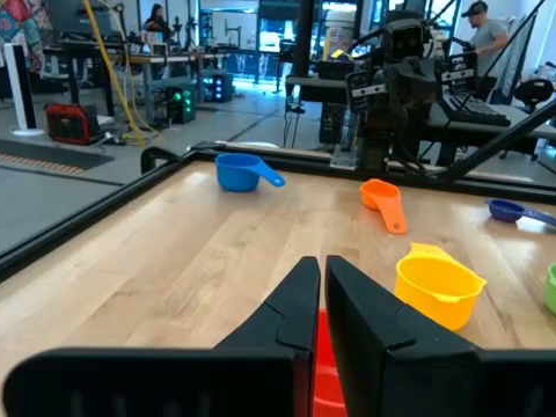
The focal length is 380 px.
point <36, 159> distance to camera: 3.47 m
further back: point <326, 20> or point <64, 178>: point <64, 178>
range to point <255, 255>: 0.45 m
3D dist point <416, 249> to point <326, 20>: 1.09 m
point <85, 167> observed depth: 3.36 m
